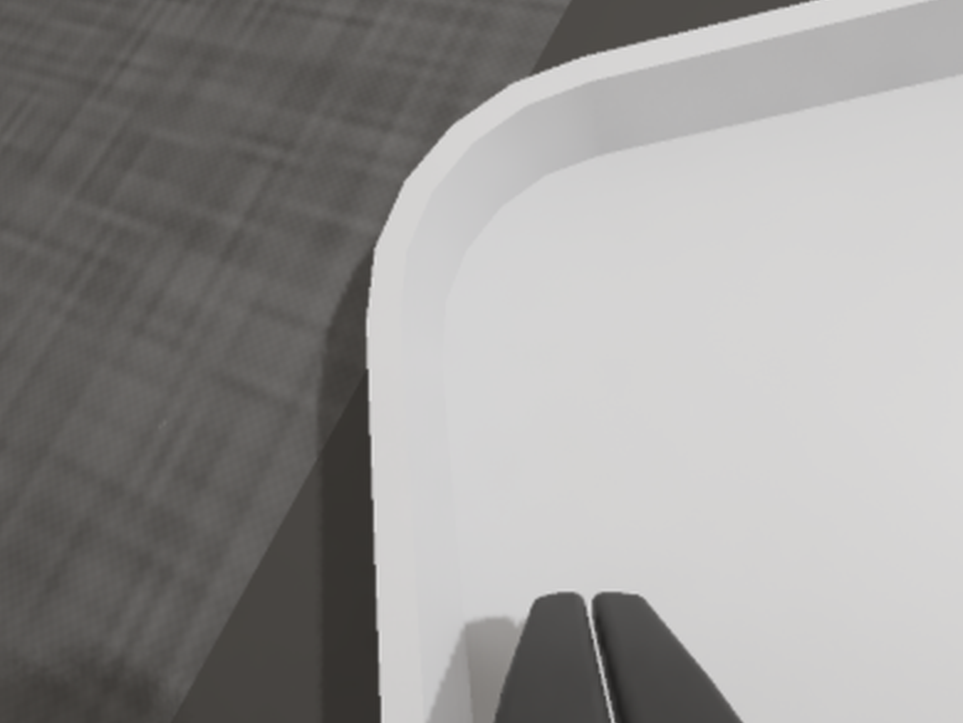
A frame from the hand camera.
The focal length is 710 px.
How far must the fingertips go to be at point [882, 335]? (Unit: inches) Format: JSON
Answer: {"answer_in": 2.8}
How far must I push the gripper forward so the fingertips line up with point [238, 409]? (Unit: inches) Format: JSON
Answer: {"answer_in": 2.0}
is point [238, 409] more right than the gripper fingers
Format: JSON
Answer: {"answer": false}
